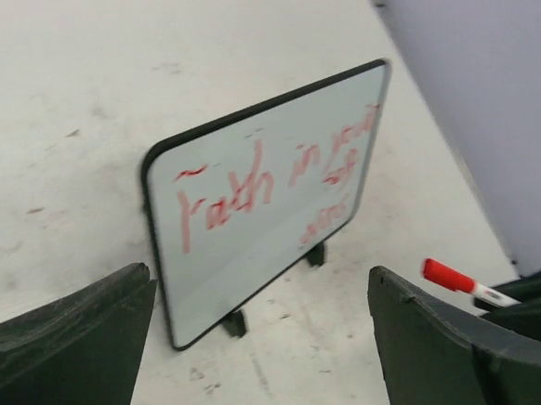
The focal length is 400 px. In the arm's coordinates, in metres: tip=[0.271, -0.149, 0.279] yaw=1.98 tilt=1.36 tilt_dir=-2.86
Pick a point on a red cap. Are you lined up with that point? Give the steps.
Red cap: pixel (437, 272)
Spot straight below the gripper: (112, 355)
Gap right in the image ≈ 0.159 m
Gap up in the image ≈ 0.040 m
Image right, in the arm's axes = (cos(yaw), sin(yaw)) = (cos(1.98), sin(1.98)) = (-0.398, 0.917)
Image up, in the arm's axes = (-sin(yaw), cos(yaw)) = (-0.917, -0.398)
Move = gap right · image right + gap up · image up = 0.159 · (-0.398, 0.917) + 0.040 · (-0.917, -0.398) = (-0.100, 0.130) m
Goal = tip + move = (0.271, -0.149) + (-0.100, 0.130) = (0.171, -0.019) m
Length of the move = √((-0.100)² + 0.130²) = 0.164 m
Lined up (within 0.02 m)? 0.164 ≥ 0.02, so no
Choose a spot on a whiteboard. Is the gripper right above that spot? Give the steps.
Whiteboard: pixel (253, 179)
Spot straight below the gripper: (112, 355)
Gap right in the image ≈ 0.062 m
Gap up in the image ≈ 0.127 m
Image right, in the arm's axes = (cos(yaw), sin(yaw)) = (cos(1.98), sin(1.98)) = (-0.398, 0.917)
Image up, in the arm's axes = (-sin(yaw), cos(yaw)) = (-0.917, -0.398)
Move = gap right · image right + gap up · image up = 0.062 · (-0.398, 0.917) + 0.127 · (-0.917, -0.398) = (-0.141, 0.006) m
Goal = tip + move = (0.271, -0.149) + (-0.141, 0.006) = (0.130, -0.143) m
Length of the move = √((-0.141)² + 0.006²) = 0.141 m
Lined up (within 0.02 m)? 0.141 ≥ 0.02, so no
